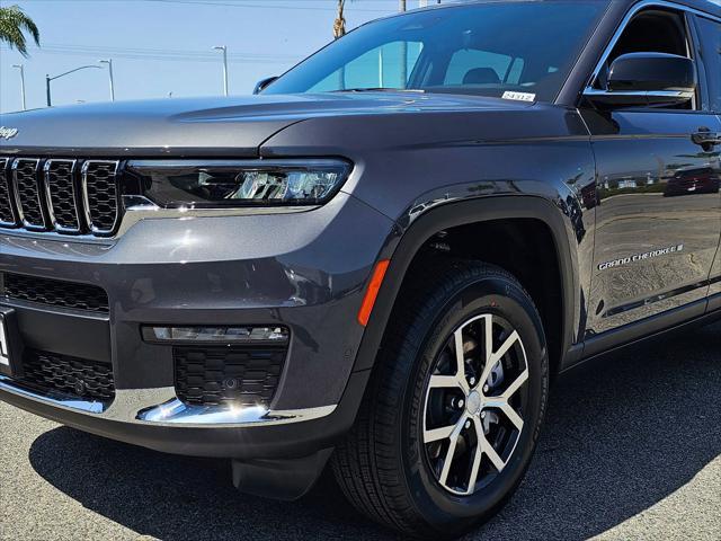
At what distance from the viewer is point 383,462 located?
2025 mm

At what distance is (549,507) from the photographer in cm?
249

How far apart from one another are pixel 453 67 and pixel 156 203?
167 cm

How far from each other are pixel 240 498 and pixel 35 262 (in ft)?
3.37

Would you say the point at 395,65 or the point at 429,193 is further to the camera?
the point at 395,65

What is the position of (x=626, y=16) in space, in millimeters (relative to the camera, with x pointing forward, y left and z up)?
(2969, -1024, 976)

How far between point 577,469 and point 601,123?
123 cm

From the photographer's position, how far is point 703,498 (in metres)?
2.58

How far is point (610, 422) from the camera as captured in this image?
10.8ft

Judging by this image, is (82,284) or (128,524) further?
(128,524)

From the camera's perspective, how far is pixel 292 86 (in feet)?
11.3

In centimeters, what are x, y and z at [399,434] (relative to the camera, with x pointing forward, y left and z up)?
(203, -10, -43)

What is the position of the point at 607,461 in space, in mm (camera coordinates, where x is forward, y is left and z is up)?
(2863, -916, -707)

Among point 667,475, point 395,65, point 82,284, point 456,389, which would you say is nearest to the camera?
point 82,284

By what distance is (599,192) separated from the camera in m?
2.58

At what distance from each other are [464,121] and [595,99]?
0.74 metres

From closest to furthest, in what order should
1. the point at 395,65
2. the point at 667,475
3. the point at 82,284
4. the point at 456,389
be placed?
1. the point at 82,284
2. the point at 456,389
3. the point at 667,475
4. the point at 395,65

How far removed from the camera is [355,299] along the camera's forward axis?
1.84 meters

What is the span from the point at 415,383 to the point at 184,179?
79cm

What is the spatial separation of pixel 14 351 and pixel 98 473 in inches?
31.2

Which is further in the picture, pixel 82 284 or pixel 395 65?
pixel 395 65

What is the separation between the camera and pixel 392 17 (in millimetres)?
3719

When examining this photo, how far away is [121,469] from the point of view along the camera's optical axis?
272 centimetres
